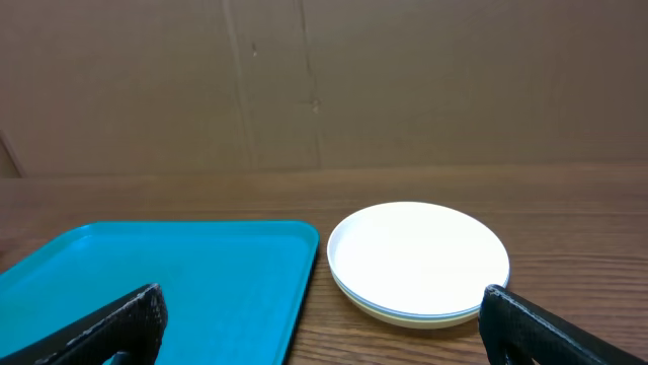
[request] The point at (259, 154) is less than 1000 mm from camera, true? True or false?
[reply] True
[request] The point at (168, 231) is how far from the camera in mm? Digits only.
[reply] 497
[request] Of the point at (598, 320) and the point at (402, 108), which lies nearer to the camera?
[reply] point at (598, 320)
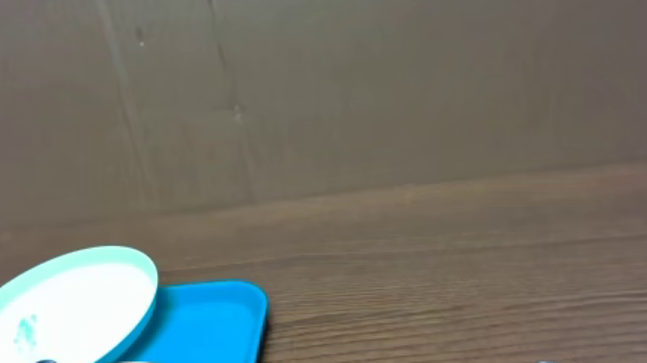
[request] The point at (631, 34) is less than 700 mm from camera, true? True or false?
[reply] True
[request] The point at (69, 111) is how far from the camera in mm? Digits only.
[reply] 636
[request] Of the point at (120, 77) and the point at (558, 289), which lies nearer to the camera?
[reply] point at (558, 289)
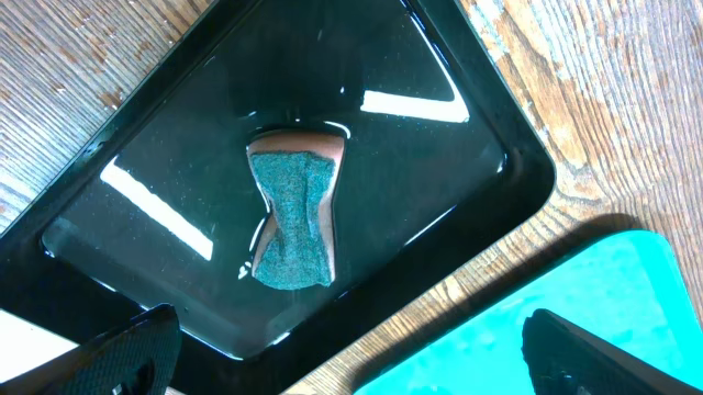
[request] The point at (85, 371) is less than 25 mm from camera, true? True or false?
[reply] False
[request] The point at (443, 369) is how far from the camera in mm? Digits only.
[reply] 319
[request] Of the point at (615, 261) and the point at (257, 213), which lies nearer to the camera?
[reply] point at (257, 213)
